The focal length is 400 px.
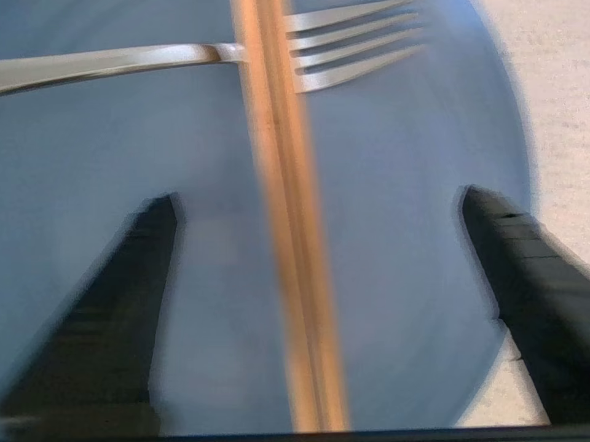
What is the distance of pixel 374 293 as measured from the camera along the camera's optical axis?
0.489 feet

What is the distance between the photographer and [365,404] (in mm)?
139

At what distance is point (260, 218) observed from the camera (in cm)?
13.6

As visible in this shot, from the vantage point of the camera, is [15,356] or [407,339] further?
[407,339]

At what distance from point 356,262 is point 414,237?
0.025 meters

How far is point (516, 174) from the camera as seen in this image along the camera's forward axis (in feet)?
0.525

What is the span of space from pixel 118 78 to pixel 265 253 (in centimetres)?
7.1

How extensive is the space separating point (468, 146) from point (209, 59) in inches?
3.95

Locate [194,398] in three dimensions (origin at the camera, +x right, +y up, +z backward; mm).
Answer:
(-33, -58, -129)

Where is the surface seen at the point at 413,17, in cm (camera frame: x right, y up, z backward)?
(4.1, 7.1, -14.2)

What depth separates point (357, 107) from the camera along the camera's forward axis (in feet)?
0.464

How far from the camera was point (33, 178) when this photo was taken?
0.360ft

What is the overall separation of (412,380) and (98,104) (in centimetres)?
13.7

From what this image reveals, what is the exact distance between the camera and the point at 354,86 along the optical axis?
0.140m

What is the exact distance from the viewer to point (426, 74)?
147mm

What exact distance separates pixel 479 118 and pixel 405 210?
0.152ft

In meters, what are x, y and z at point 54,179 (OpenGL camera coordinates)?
(-0.069, 0.012, -0.112)

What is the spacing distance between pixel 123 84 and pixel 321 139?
0.211ft

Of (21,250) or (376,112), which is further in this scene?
(376,112)

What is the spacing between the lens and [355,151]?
142mm

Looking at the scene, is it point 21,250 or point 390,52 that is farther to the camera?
point 390,52
